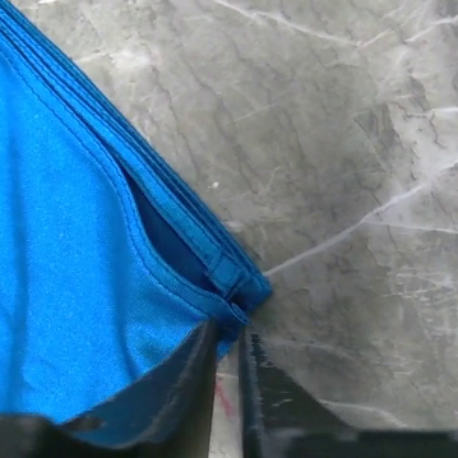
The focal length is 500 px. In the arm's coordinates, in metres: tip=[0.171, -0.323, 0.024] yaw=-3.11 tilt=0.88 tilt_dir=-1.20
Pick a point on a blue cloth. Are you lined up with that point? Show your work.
Blue cloth: pixel (28, 258)
Spot straight below the gripper: (240, 331)
Gap right in the image ≈ -0.083 m
Gap up in the image ≈ 0.022 m
Image right, in the arm's axes = (cos(yaw), sin(yaw)) = (cos(-3.11), sin(-3.11)) = (-1.000, -0.032)
Image up, in the arm's axes = (-sin(yaw), cos(yaw)) = (0.032, -1.000)
Move = gap right × image right + gap up × image up = -0.083 × (-1.000, -0.032) + 0.022 × (0.032, -1.000) = (0.084, -0.019) m
Goal = tip + move = (0.171, -0.323) + (0.084, -0.019) = (0.255, -0.342) m
Length of the move = √(0.084² + (-0.019)²) = 0.086 m
Lined up (within 0.02 m)? 0.086 ≥ 0.02, so no
